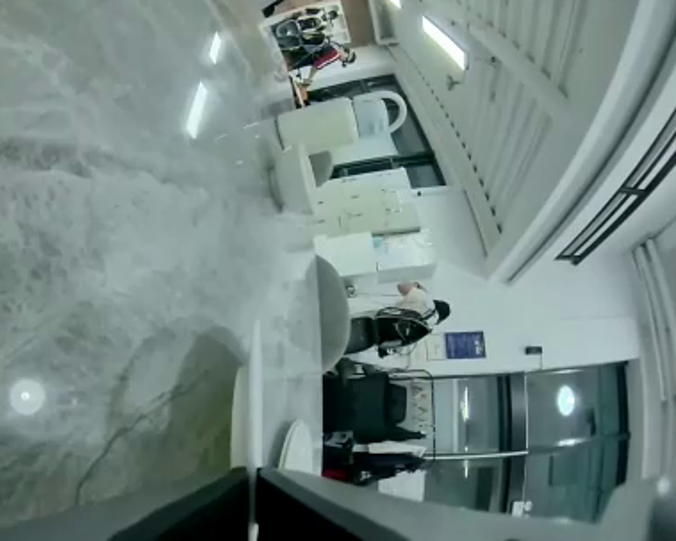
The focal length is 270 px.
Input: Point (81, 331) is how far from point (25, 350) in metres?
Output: 0.02
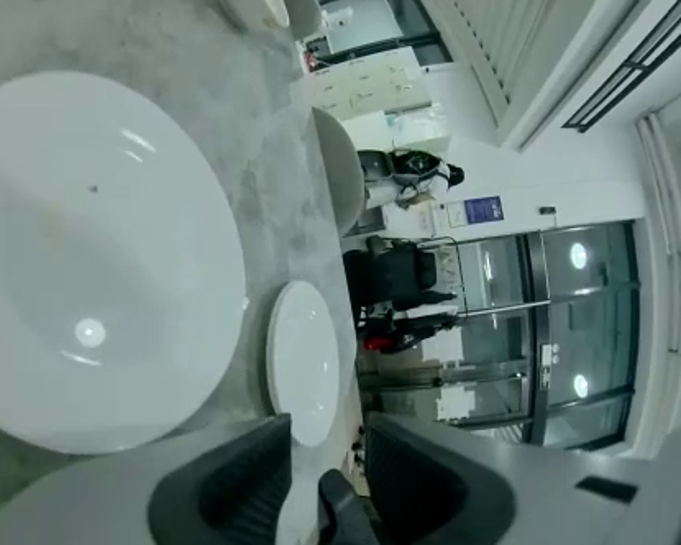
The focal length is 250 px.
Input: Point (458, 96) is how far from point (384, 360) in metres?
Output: 3.56
